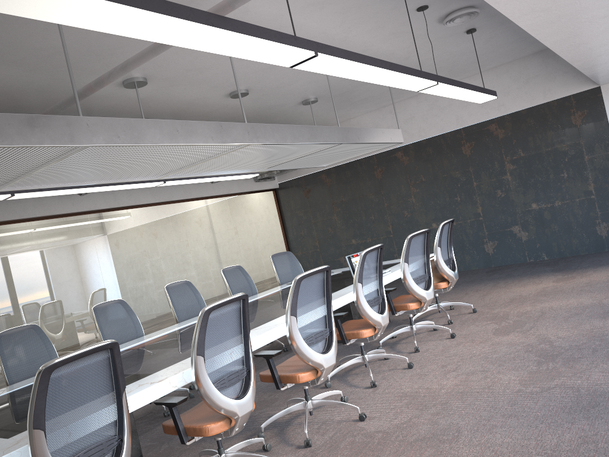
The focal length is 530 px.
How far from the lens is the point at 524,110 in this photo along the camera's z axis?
8.76 m

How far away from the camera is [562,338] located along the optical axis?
15.2 feet

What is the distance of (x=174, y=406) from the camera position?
3.14 metres

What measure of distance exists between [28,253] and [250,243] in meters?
4.56

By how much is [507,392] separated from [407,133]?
694 cm

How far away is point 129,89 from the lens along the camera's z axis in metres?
5.75

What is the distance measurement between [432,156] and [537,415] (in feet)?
23.0

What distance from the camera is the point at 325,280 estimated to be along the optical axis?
3.92 meters

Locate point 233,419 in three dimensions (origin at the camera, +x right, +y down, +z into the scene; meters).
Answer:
(-0.43, 1.14, 3.16)

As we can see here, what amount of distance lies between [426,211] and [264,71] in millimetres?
4909

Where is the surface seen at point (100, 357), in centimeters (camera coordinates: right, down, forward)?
(-97, 61, 251)

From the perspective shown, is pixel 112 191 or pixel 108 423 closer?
pixel 108 423

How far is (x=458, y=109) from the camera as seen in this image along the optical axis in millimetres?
9382

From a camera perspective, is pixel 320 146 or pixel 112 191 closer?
pixel 320 146

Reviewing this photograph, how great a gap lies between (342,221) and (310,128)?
564 centimetres

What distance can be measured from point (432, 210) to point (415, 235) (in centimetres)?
485

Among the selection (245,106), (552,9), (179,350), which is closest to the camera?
(552,9)

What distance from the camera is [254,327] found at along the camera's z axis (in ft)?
14.3

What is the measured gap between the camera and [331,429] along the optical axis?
3.80m

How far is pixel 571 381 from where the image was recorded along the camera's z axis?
3672 millimetres

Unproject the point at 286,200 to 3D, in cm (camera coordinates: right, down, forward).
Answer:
(-41, -62, 1184)

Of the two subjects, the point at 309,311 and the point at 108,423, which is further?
the point at 309,311

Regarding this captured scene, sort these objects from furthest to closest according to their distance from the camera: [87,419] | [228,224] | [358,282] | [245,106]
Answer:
[228,224]
[245,106]
[358,282]
[87,419]
